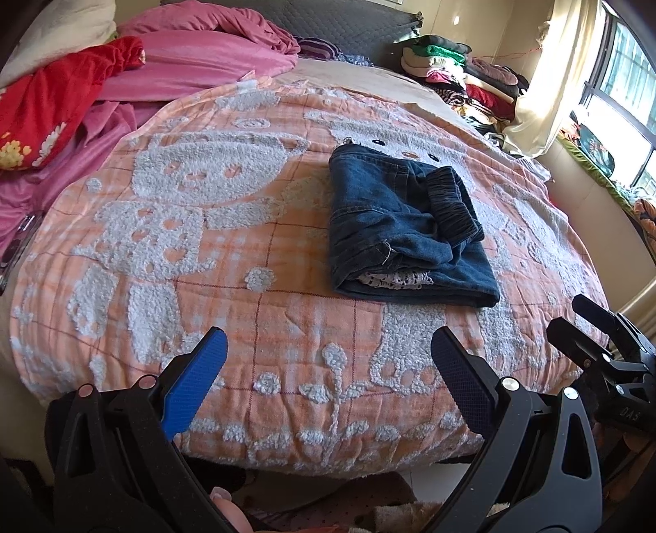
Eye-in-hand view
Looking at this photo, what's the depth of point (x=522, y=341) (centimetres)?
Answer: I'd say 21.2 cm.
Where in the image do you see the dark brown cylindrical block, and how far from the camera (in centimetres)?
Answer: There isn't a dark brown cylindrical block in this view.
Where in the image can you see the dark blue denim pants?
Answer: (x=404, y=235)
